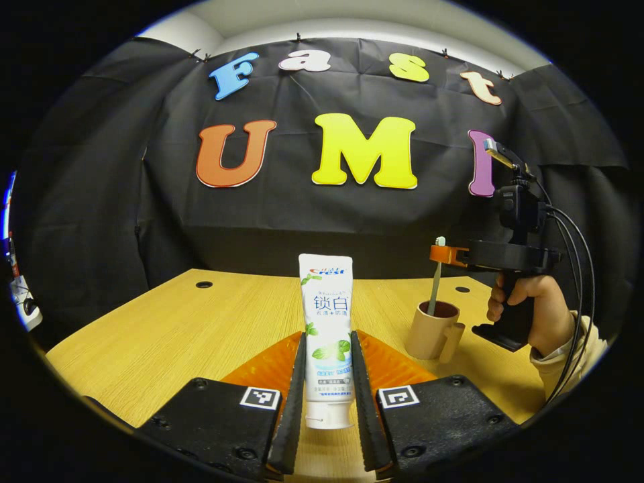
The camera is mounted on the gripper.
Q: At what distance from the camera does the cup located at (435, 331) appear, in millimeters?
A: 275 millimeters.
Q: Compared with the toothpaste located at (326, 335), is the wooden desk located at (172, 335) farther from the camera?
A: Yes.
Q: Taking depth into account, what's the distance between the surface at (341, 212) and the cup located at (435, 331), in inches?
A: 18.8 inches.
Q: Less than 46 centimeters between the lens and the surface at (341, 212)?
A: No.
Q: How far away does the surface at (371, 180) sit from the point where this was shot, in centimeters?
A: 64.9 centimeters.
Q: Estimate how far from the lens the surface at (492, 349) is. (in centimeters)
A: 27.1 centimeters.
